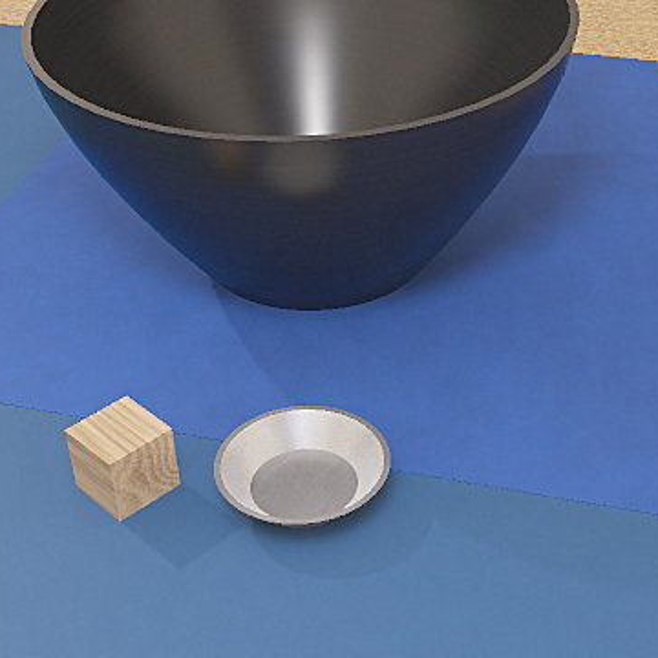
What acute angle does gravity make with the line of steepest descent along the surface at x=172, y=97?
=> about 31°
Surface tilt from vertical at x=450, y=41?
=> about 27°
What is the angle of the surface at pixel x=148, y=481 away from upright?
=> about 0°
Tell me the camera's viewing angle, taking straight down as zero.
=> about 54°
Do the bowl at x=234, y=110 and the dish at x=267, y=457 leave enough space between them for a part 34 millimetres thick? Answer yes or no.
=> yes
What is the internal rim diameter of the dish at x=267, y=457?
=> about 55 millimetres
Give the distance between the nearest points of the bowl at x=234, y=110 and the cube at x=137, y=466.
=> about 67 millimetres
